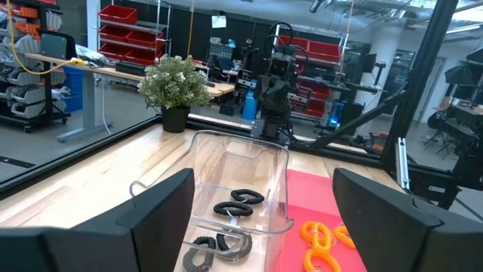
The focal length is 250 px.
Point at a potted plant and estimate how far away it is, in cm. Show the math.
Position in the image: (171, 88)
Edges: (156, 59), (189, 111)
Size in the image = √((189 − 156)² + (111 − 59)²) = 62 px
Actual size ≈ 17.5 cm
Distance = focal length × actual size / size in the image = 250 × 17.5 / 62 = 70.6 cm
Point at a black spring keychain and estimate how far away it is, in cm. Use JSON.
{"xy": [204, 240], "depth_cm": 34.0}
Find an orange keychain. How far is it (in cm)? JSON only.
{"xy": [312, 253], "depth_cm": 34.5}
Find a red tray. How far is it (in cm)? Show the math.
Position in the image: (115, 13)
Edges: (101, 11), (137, 17)
Size in the image = √((137 − 101)² + (17 − 11)²) = 36 px
Actual size ≈ 60.0 cm
Distance = focal length × actual size / size in the image = 250 × 60.0 / 36 = 416.7 cm
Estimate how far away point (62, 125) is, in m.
2.994
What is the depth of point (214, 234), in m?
0.359
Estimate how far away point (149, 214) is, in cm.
6.5
